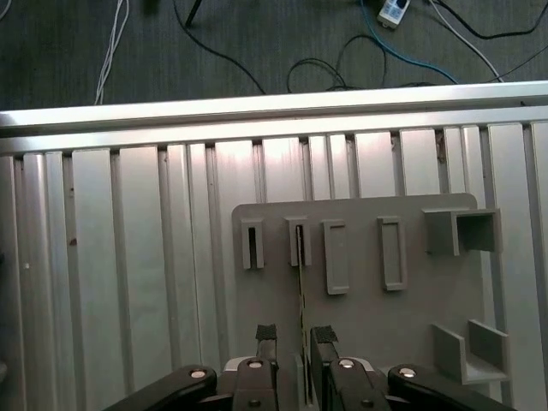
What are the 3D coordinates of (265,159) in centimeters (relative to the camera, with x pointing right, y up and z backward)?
(-0.6, 4.3, -28.8)

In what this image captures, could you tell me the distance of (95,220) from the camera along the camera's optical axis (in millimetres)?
282

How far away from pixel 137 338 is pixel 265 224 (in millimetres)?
142

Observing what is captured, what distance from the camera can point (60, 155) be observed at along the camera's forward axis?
0.926 ft

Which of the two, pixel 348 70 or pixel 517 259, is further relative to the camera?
pixel 348 70

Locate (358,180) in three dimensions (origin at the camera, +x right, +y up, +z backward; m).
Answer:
(0.073, 0.026, -0.290)

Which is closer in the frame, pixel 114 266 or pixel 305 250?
pixel 305 250

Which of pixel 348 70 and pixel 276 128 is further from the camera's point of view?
pixel 348 70

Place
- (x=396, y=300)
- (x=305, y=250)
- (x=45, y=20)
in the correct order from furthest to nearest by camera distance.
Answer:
(x=45, y=20) → (x=396, y=300) → (x=305, y=250)

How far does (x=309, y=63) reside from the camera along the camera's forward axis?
114.9 cm

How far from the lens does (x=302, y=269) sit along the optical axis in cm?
27.7

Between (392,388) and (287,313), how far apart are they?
0.17 m

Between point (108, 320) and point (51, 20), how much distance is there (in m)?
1.27

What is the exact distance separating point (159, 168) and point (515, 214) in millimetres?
312

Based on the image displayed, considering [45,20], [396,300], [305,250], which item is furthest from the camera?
[45,20]

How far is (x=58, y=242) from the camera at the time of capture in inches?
11.06

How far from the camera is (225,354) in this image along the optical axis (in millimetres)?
281

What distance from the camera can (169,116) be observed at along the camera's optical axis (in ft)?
0.94

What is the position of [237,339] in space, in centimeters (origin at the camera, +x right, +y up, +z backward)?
(-2.9, -10.7, -28.1)

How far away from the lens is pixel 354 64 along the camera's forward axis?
1156 millimetres

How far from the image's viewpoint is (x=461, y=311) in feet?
0.92

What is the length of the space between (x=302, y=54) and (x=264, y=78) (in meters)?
0.16

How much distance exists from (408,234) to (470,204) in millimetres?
60
